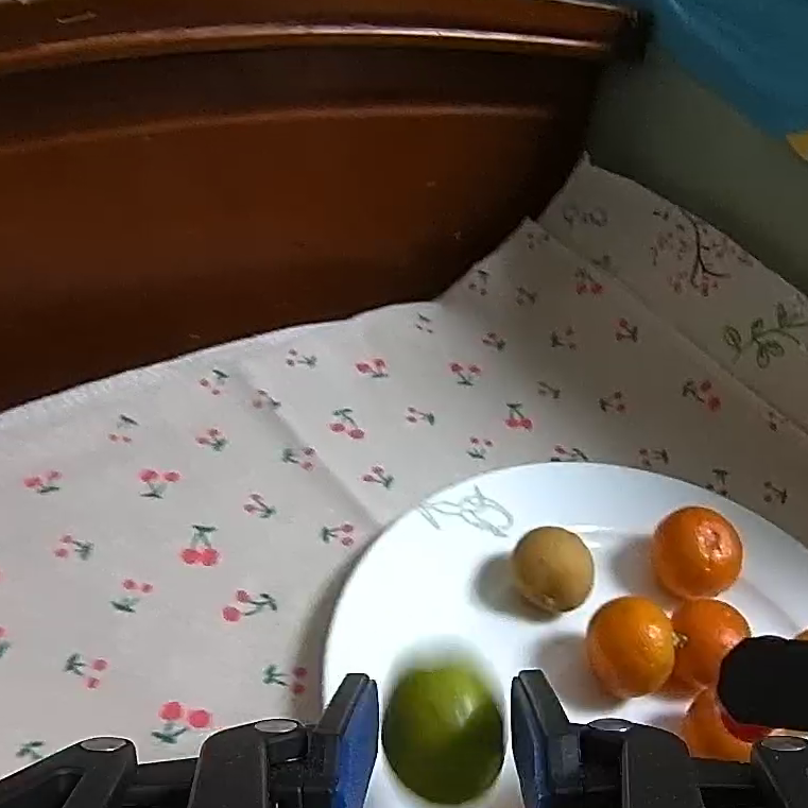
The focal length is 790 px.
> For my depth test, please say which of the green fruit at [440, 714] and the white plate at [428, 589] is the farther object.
The white plate, I'd say.
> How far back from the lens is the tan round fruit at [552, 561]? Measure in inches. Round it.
Its depth is about 10 inches.
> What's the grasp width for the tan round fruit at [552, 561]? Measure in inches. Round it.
I'd say 1 inch.
